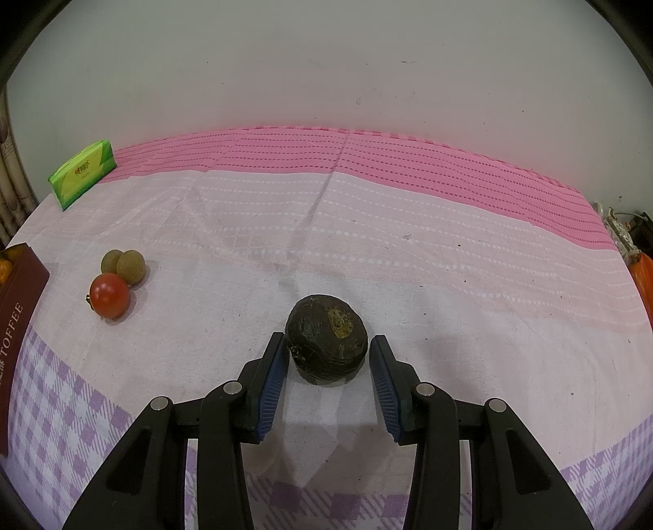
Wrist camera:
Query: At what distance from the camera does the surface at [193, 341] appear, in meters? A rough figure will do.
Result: Around 0.12 m.
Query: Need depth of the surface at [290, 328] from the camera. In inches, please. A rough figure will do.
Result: Around 4 in.
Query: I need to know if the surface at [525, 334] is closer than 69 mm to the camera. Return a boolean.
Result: False
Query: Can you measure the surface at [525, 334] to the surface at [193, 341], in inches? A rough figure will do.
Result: Around 8 in.
